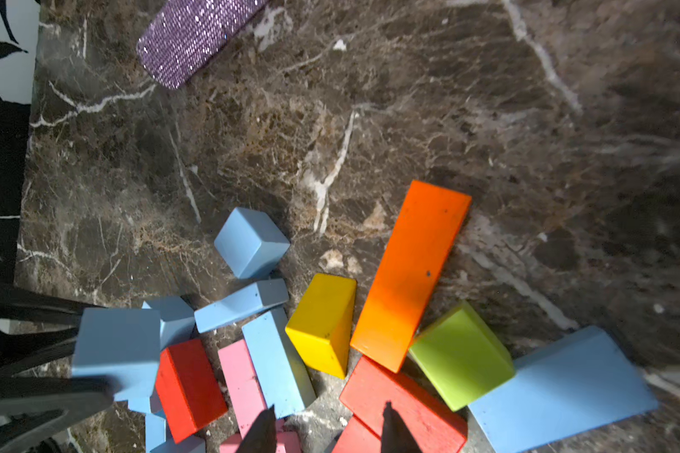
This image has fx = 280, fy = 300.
(1) Which side would I find the sky-blue bar seen at (279, 364) on relative to my fingers, left or right?
1: right 2: left
Solution: 2
(2) Question for the scene: gripper goes 11cm ahead in its facing direction — is the sky-blue bar seen at (279, 364) still beyond it?
1: No 2: Yes
Solution: 1
